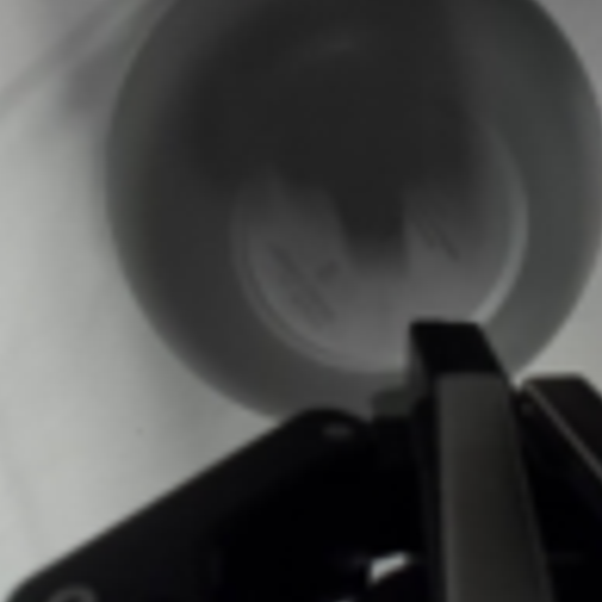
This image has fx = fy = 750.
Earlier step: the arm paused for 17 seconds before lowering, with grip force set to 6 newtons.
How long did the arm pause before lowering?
17 seconds
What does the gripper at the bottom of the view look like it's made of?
Dark plastic or metal
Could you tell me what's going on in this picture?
A blurry, dim view looks down into a round, grey, bowl-like container with a paler circular base. Dark gripper parts reach in from the bottom of the frame, and a shadow falls across the inside of the container. The area around it is pale.
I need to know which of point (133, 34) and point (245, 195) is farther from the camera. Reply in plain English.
Point (133, 34) is deeper.
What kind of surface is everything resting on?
A pale, whitish surface
